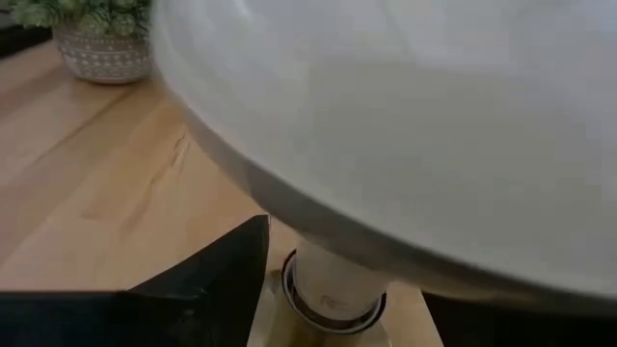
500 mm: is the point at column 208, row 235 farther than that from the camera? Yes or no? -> No
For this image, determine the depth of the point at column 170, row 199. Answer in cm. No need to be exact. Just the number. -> 24
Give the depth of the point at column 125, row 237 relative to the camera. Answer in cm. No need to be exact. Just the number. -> 20
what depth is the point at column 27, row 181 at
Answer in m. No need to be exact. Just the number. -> 0.22
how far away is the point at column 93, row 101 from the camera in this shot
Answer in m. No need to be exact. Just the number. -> 0.31
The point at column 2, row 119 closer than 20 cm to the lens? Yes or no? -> No
